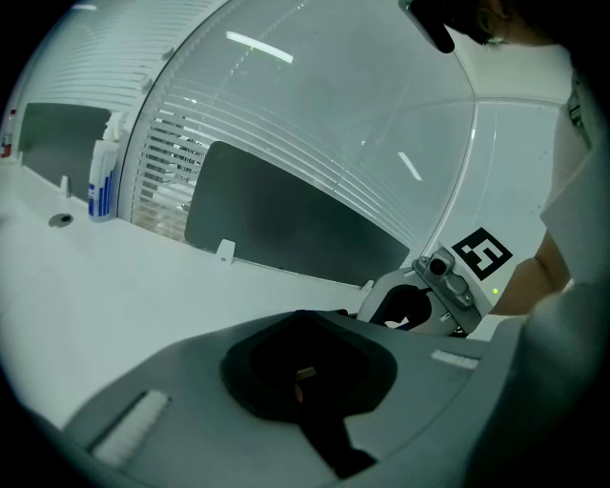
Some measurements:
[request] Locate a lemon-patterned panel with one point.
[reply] not in this picture
[request] Is the dark panel at <287, 229> at less than 20 centimetres from the camera? Answer yes or no.
[reply] no
[request] Quick one: the point at <208, 329> nearer the lens than the point at <362, 128>? Answer yes or no.
[reply] yes
